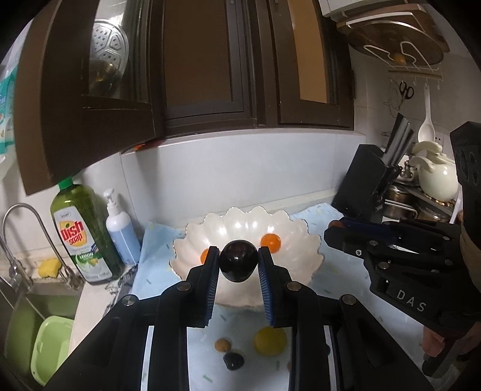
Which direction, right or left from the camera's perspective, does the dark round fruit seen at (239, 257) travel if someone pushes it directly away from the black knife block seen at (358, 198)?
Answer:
left
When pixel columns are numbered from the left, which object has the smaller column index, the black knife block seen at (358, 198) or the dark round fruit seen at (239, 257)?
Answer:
the dark round fruit
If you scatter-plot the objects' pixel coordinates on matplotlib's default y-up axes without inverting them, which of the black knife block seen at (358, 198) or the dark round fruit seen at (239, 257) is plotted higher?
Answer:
the dark round fruit
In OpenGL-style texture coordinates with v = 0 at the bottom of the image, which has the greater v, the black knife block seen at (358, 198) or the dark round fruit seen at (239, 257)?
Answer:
the black knife block
